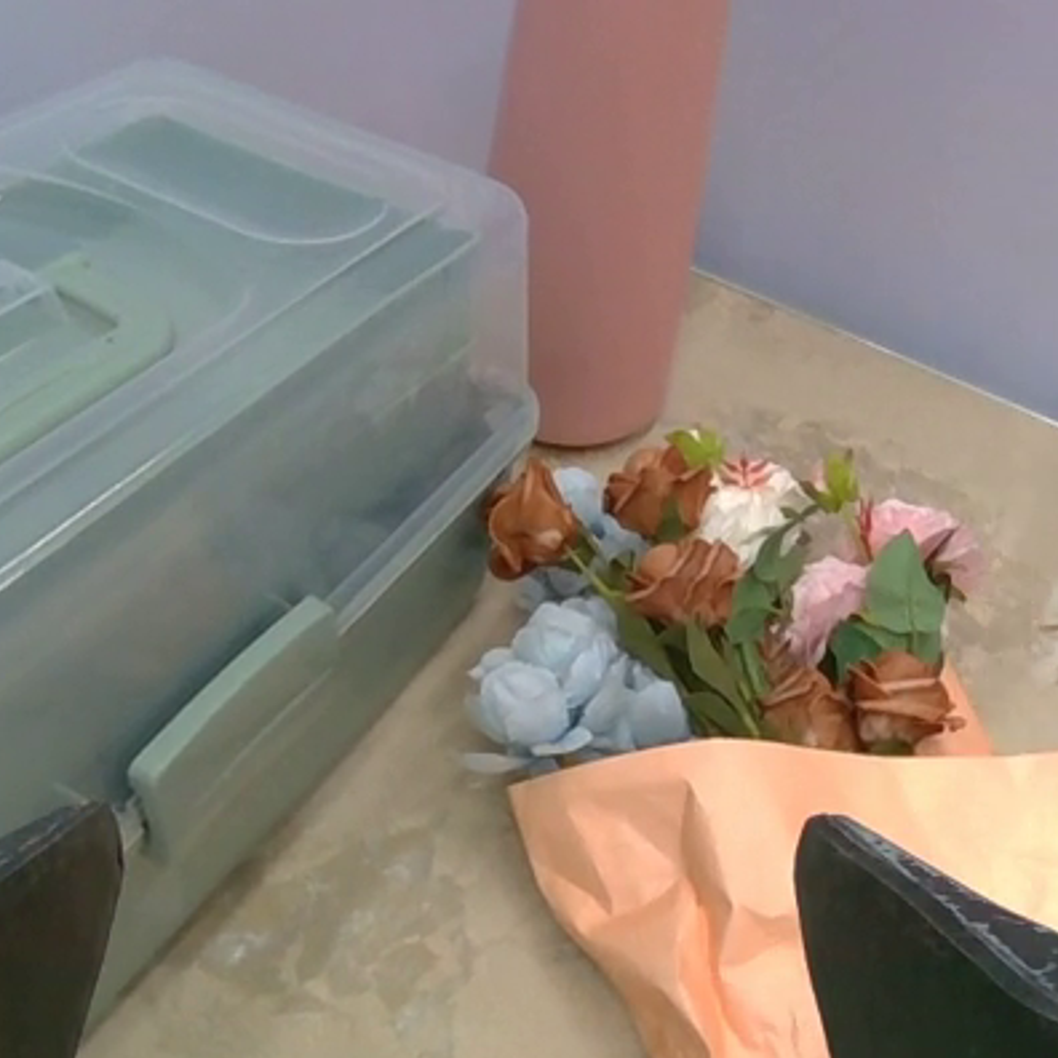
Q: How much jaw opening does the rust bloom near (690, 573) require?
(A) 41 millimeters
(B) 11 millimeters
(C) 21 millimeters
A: (A)
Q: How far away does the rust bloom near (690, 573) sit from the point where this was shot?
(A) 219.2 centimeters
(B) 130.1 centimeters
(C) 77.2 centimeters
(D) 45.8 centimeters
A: (D)
